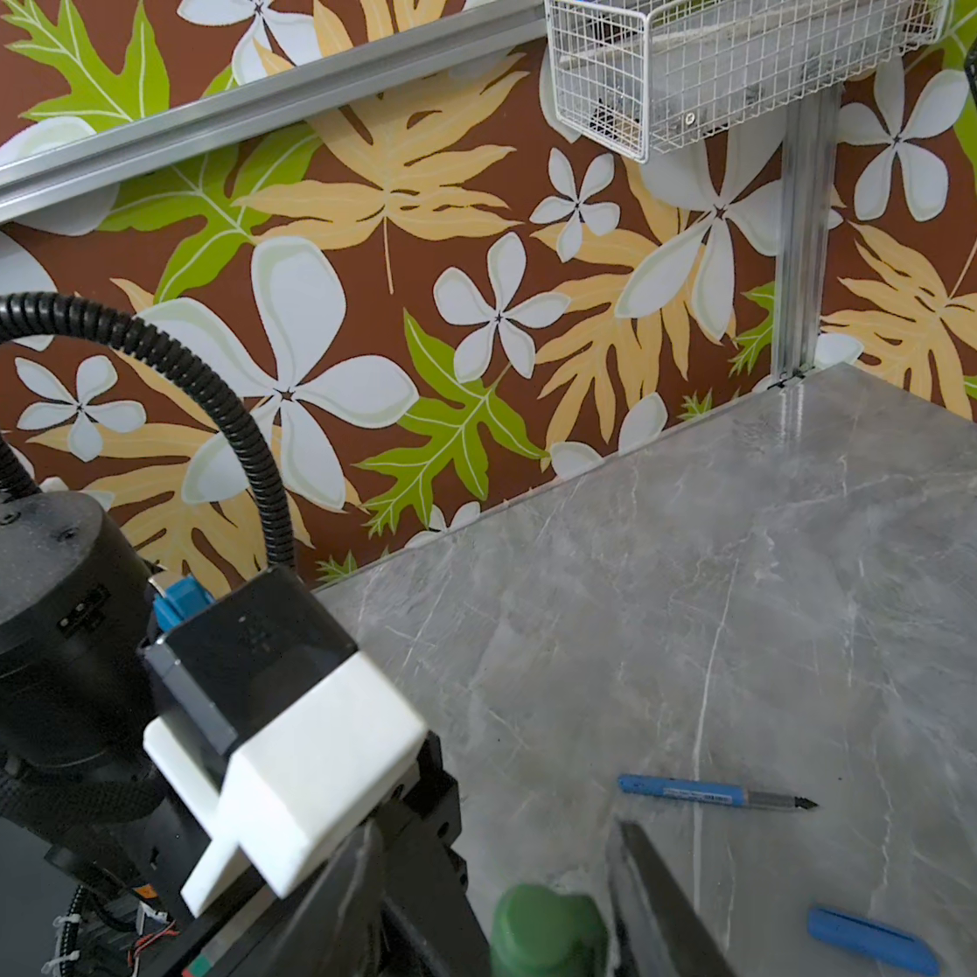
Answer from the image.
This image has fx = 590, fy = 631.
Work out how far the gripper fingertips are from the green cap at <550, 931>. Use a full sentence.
From the fingertips, the distance to the green cap at <550, 931> comes to 2.2 cm.
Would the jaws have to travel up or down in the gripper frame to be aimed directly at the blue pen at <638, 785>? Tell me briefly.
The gripper should go down.
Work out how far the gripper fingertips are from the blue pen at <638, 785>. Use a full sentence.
From the fingertips, the distance to the blue pen at <638, 785> comes to 34.8 cm.
